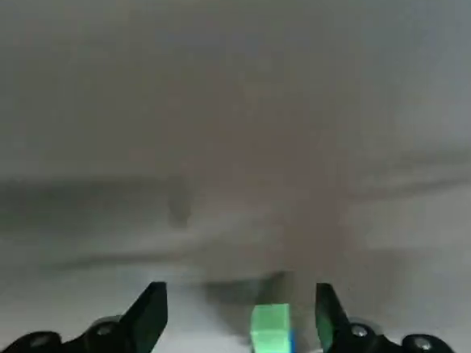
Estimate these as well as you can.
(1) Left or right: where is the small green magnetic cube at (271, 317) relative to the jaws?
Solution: right
